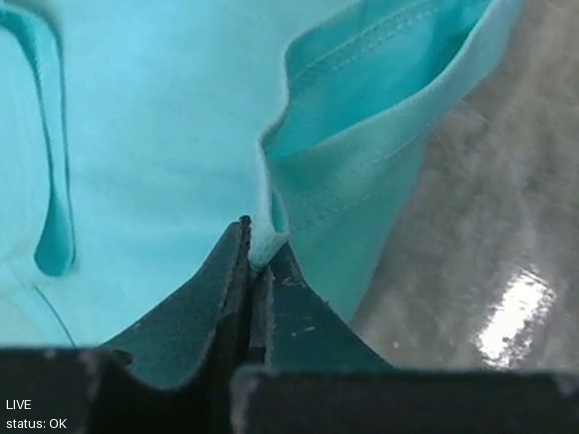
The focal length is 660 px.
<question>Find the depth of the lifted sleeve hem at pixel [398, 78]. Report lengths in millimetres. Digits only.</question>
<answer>190</answer>
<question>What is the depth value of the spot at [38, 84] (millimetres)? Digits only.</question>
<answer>292</answer>
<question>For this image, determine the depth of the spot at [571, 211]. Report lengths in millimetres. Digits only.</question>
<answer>257</answer>
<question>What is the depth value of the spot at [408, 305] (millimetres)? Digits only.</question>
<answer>271</answer>
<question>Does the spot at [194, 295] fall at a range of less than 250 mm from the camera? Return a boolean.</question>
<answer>true</answer>
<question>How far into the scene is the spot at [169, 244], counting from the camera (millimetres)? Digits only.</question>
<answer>289</answer>
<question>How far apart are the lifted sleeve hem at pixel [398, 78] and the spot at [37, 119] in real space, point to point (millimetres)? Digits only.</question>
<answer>178</answer>
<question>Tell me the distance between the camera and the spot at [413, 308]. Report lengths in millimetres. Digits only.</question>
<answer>271</answer>
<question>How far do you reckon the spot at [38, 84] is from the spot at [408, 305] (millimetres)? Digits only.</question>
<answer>189</answer>
